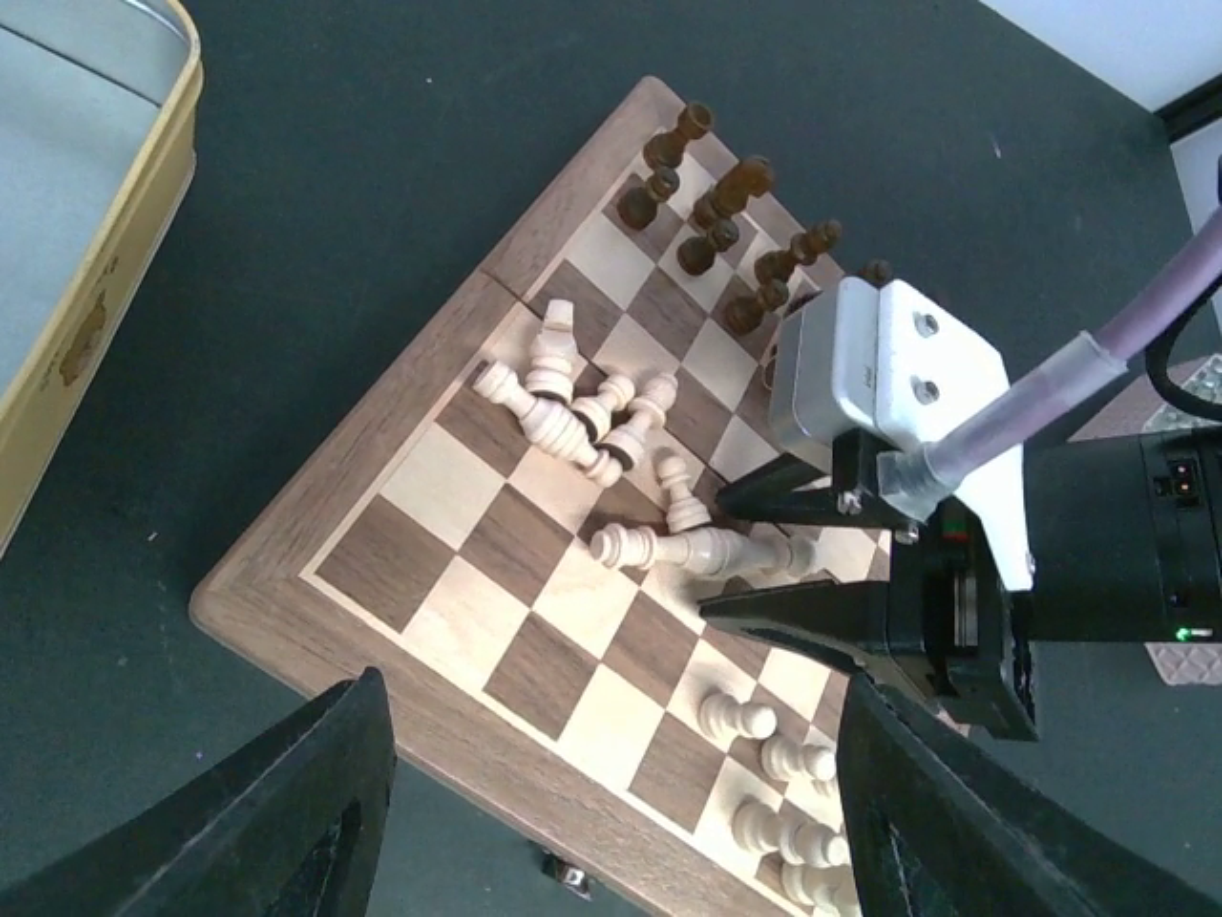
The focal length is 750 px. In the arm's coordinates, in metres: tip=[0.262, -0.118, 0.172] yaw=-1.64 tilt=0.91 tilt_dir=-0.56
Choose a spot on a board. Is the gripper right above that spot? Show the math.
Board: at (422, 554)
Where the gripper would land: (344, 714)
Gap right in the image: about 0.013 m
Gap up in the image: about 0.047 m
Image right, in the arm's axes = (cos(yaw), sin(yaw)) = (cos(-1.64), sin(-1.64)) = (-0.069, -0.998)
Image up, in the arm's axes = (-sin(yaw), cos(yaw)) = (0.998, -0.069)
Move = gap right * image right + gap up * image up = 0.013 * (-0.069, -0.998) + 0.047 * (0.998, -0.069) = (0.046, -0.016) m
Target = tip + move = (0.262, -0.118) + (0.046, -0.016) = (0.308, -0.134) m
Length of the move = sqrt(0.046^2 + (-0.016)^2) = 0.049 m
Lined up (within 0.02 m)? 0.049 >= 0.02, so no
